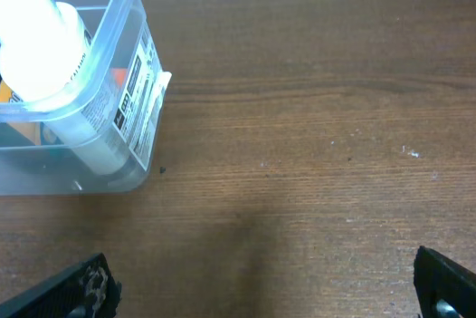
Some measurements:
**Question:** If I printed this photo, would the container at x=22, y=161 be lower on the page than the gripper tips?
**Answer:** No.

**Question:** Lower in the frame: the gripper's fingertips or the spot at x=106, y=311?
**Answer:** The spot at x=106, y=311.

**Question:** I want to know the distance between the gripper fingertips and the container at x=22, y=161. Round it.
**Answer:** 6 inches.

